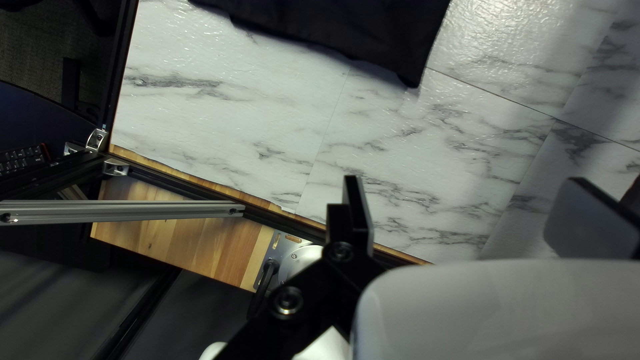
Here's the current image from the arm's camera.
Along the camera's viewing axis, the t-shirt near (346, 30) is 47cm out.
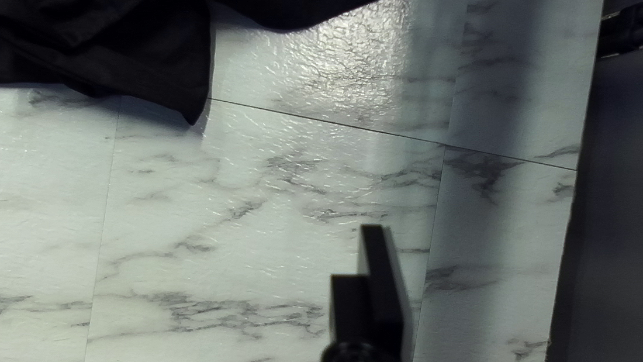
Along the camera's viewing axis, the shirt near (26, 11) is 48cm out.
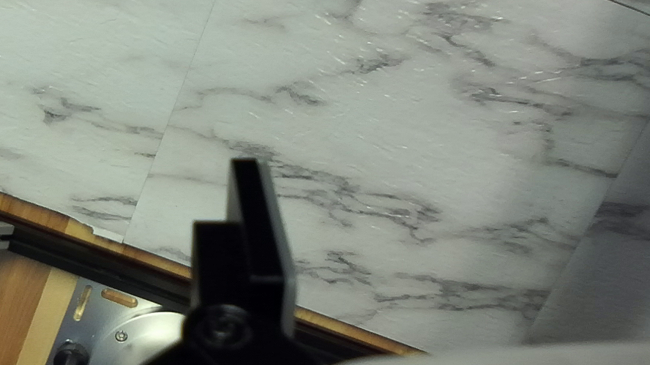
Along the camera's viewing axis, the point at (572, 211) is 60cm out.
